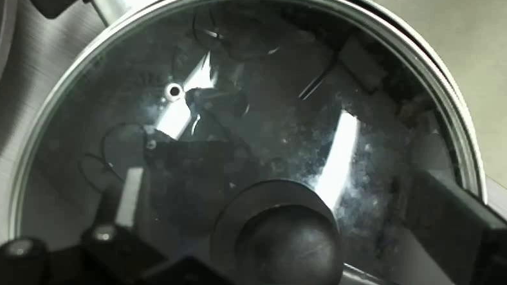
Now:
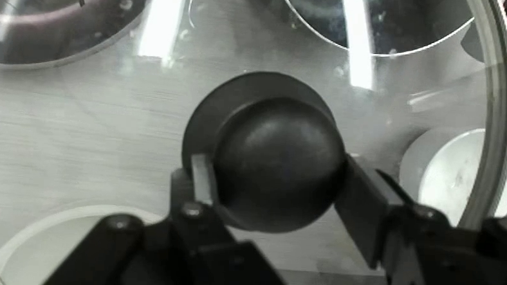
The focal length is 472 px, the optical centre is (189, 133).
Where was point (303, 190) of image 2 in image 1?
moved
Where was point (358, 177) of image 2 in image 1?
on the gripper
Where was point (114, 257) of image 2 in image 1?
on the gripper
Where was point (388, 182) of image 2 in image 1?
on the gripper
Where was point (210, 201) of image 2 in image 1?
on the gripper
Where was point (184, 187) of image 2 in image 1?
on the gripper
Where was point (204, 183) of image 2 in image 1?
on the gripper
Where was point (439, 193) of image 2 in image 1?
out of view
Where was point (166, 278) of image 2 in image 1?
on the gripper
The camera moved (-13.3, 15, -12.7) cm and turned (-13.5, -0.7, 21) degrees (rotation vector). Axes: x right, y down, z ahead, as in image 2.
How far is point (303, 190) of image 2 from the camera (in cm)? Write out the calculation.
In image 1: it moved, so can't triangulate
Depth: about 15.5 cm
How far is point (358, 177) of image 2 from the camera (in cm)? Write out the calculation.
In image 1: it moves with the camera, so can't triangulate
Depth: about 15.2 cm
